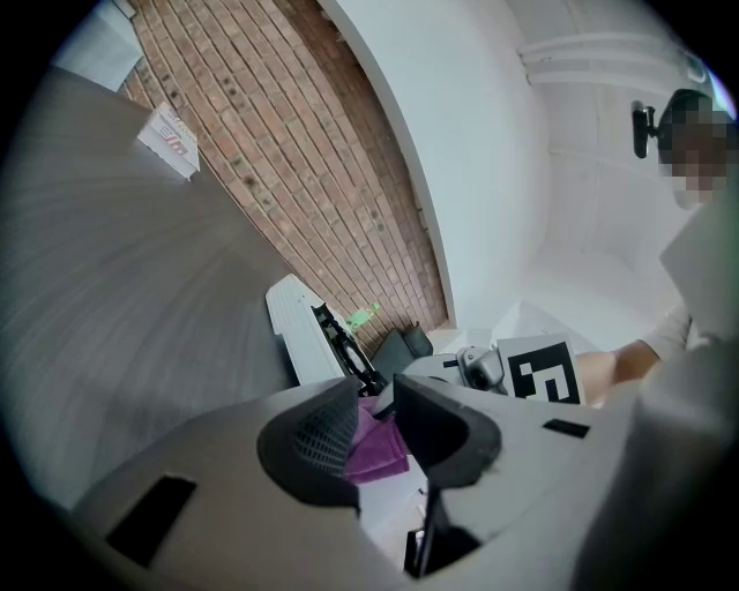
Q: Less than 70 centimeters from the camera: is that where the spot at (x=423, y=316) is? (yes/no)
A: no
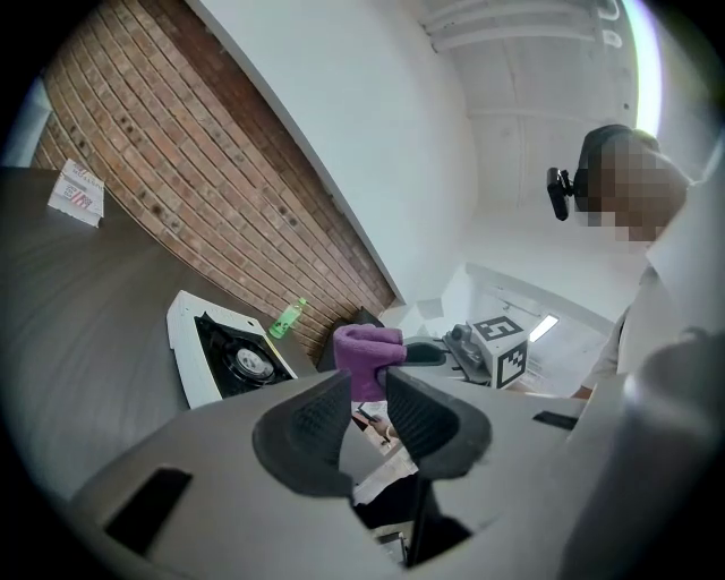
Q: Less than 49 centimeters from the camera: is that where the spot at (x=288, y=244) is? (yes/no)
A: no
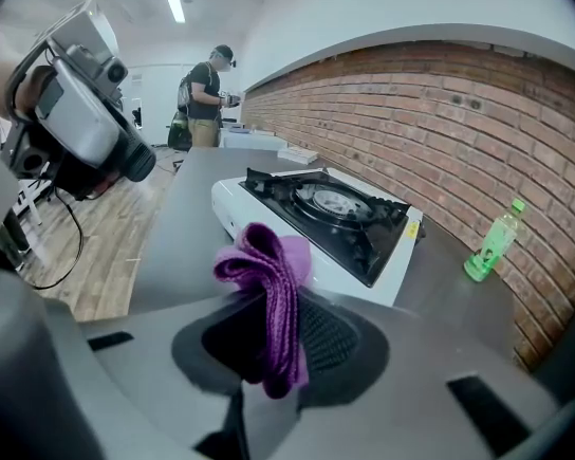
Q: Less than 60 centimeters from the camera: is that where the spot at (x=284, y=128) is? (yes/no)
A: no
